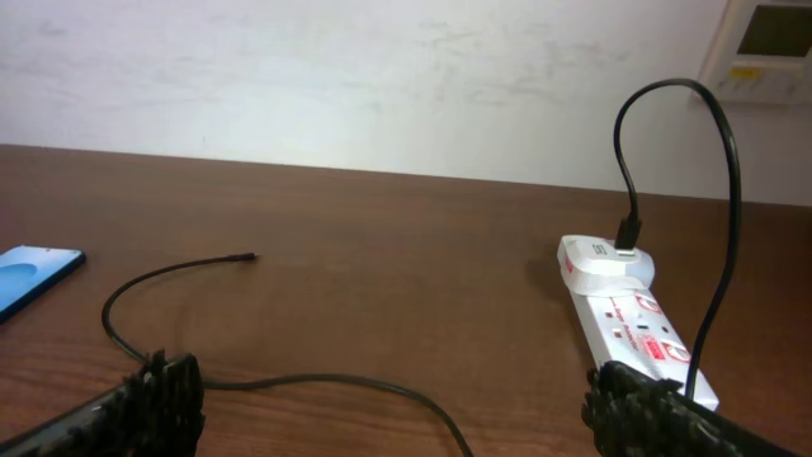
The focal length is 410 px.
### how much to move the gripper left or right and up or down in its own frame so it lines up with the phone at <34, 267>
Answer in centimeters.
To line the gripper up with the phone at <34, 267> in its own frame, it should move 34.1 cm left and 11.9 cm down.

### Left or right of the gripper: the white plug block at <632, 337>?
Right, as far as I can tell.

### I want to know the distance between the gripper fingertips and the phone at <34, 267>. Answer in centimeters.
Close to 44.1 cm.

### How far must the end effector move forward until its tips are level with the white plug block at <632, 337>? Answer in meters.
Around 0.177 m forward.

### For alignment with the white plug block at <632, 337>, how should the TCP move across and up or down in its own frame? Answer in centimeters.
It's 17.3 cm right and 13.3 cm down in the gripper's frame.

